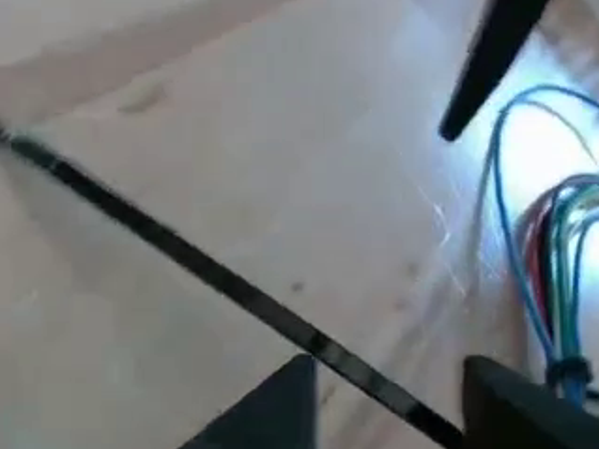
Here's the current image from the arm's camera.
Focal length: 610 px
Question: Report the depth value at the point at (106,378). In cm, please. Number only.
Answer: 11.5

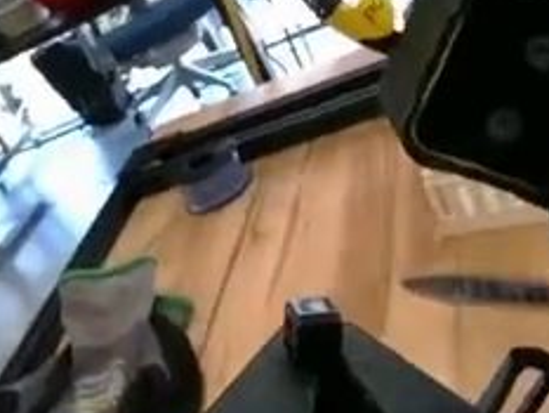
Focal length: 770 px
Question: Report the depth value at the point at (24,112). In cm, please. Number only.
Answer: 405.4

